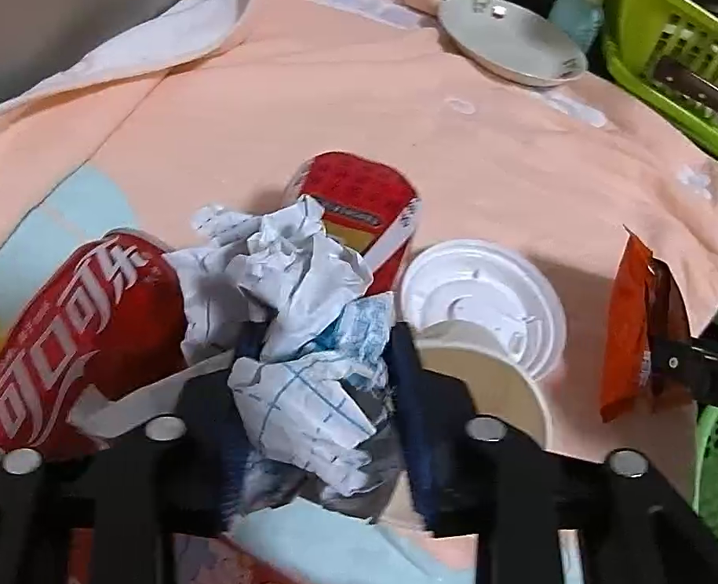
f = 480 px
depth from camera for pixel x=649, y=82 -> Approximately 43.4 cm.
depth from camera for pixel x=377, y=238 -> Approximately 20.2 cm.
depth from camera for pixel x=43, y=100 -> Approximately 24.2 cm.
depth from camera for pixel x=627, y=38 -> Approximately 43.1 cm.
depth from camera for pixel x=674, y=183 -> Approximately 39.1 cm.
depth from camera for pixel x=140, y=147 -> Approximately 28.7 cm.
